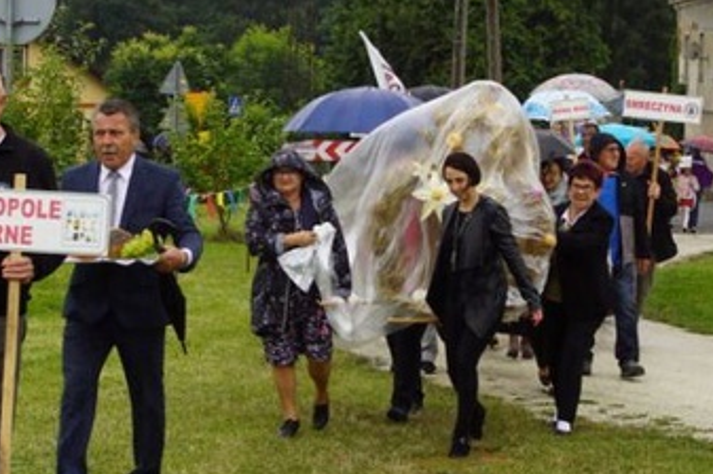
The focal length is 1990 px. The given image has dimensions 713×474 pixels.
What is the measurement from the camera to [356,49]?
58786 mm

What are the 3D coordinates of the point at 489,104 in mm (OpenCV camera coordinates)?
(873, -866, 13047)

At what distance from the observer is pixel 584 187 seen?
1282cm

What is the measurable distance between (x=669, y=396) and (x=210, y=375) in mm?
3266

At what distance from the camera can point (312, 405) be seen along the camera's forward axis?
12.7m

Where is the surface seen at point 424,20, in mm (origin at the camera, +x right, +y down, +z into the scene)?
(1968, -6307, 57881)

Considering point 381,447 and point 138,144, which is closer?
point 138,144

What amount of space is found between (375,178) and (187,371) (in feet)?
7.83

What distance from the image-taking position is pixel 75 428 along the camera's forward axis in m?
8.80

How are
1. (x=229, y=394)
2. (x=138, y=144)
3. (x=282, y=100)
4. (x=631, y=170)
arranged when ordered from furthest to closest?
(x=282, y=100) > (x=631, y=170) > (x=229, y=394) > (x=138, y=144)

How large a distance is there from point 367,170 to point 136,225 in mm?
4498

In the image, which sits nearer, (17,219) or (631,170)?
(17,219)

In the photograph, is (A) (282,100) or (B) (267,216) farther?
(A) (282,100)

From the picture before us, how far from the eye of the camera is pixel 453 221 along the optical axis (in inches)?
451

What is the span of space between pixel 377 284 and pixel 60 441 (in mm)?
4162

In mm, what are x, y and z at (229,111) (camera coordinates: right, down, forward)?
(-2496, -2474, 39057)

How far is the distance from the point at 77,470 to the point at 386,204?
183 inches

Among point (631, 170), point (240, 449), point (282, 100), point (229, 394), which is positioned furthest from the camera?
point (282, 100)

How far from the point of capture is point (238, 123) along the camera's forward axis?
32.3m

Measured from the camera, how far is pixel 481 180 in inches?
483

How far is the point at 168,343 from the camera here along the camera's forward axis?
55.0 feet

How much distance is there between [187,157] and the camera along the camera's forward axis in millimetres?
31709

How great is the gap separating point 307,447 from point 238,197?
20430 millimetres
